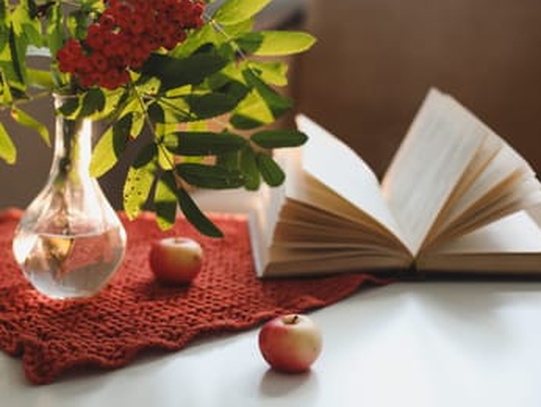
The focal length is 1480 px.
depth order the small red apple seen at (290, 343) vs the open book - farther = open book
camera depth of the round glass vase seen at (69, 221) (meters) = 1.2
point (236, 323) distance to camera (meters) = 1.2
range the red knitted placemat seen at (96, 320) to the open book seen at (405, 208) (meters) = 0.4
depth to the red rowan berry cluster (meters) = 1.1
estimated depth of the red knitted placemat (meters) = 1.2
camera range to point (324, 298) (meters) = 1.3
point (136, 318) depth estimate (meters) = 1.2
